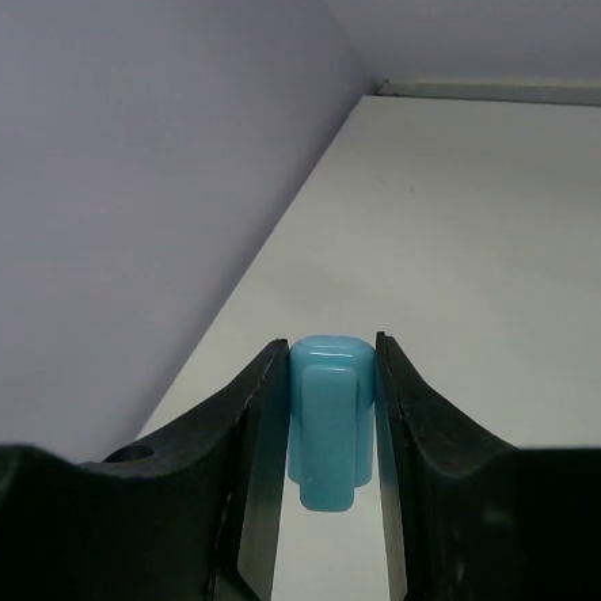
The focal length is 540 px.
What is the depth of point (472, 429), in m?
0.09
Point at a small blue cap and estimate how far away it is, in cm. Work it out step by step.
Location: (330, 366)
Opposite edges: (329, 510), (332, 337)
Span in the image = sqrt((332 - 329)**2 + (510 - 337)**2) = 173 px
Actual span ~ 4.8 cm
Depth = focal length * actual span / span in the image = 540 * 4.8 / 173 = 15.0 cm
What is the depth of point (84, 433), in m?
0.64
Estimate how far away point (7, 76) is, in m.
0.50
